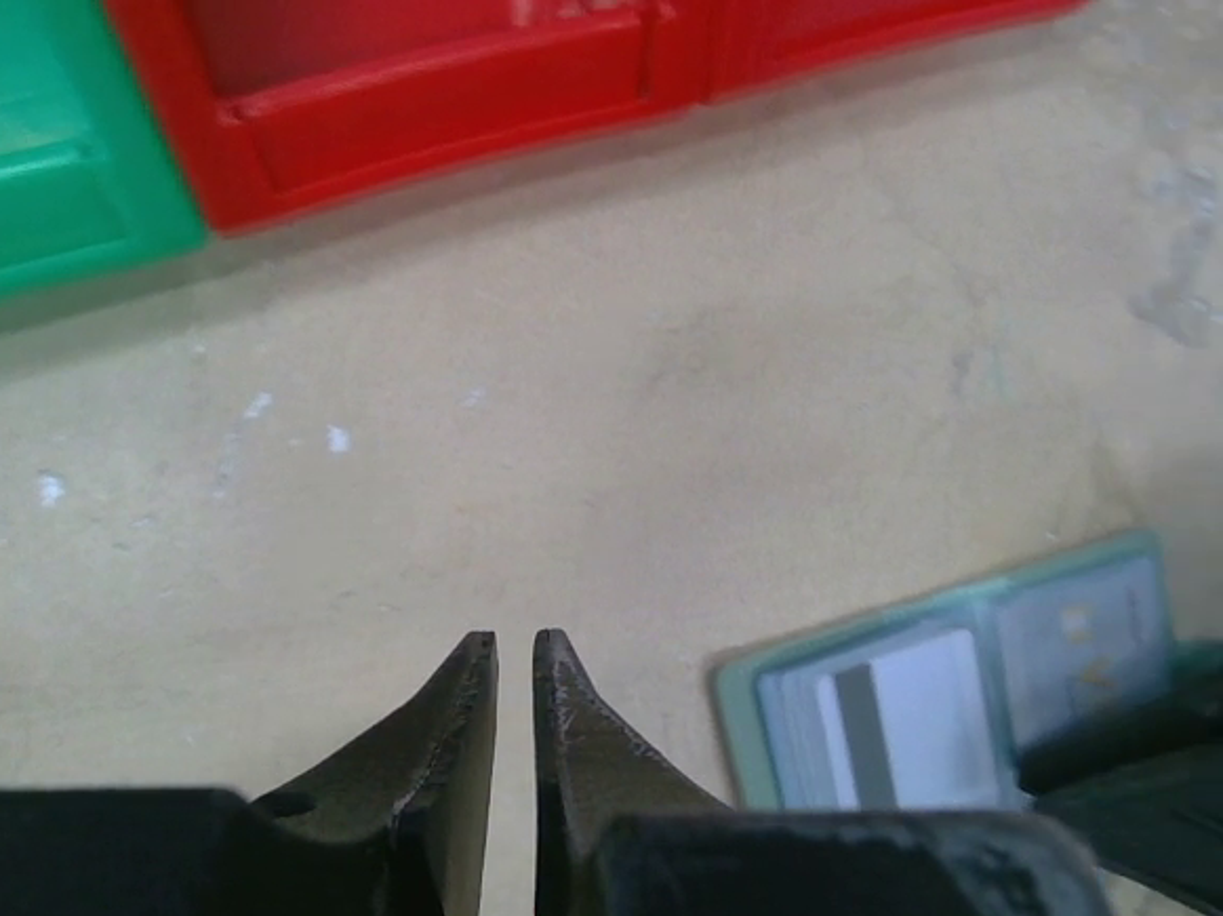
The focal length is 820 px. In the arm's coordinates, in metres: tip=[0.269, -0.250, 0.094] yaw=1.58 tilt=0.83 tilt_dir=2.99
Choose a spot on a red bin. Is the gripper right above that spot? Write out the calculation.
Red bin: at (443, 87)
Where the gripper would land: (478, 598)
Error right in the picture ~ -0.012 m
Error up in the picture ~ 0.114 m
Picture right, in the arm's axes = (cos(yaw), sin(yaw)) = (cos(1.58), sin(1.58)) = (-0.009, 1.000)
Picture up, in the arm's axes = (-sin(yaw), cos(yaw)) = (-1.000, -0.009)
Move = error right * picture right + error up * picture up = -0.012 * (-0.009, 1.000) + 0.114 * (-1.000, -0.009) = (-0.114, -0.013) m
Goal = tip + move = (0.269, -0.250) + (-0.114, -0.013) = (0.155, -0.263) m
Distance to move = sqrt((-0.114)**2 + (-0.013)**2) = 0.115 m
Lined up (within 0.02 m)? 0.115 >= 0.02, so no
